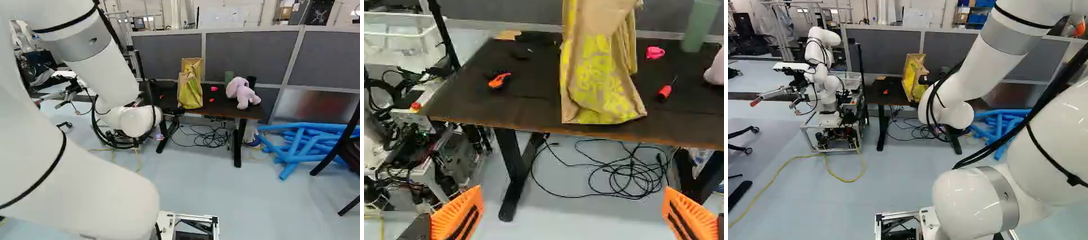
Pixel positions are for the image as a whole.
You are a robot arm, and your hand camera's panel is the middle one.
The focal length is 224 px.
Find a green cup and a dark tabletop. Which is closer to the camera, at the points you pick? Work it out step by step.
Green cup: at (701, 23), depth: about 81.9 cm
Dark tabletop: at (495, 105), depth: about 61.2 cm
Compare the depths: 61.2 < 81.9
Answer: dark tabletop
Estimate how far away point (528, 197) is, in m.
1.126
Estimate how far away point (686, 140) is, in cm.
52.6
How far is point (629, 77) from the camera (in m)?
0.520
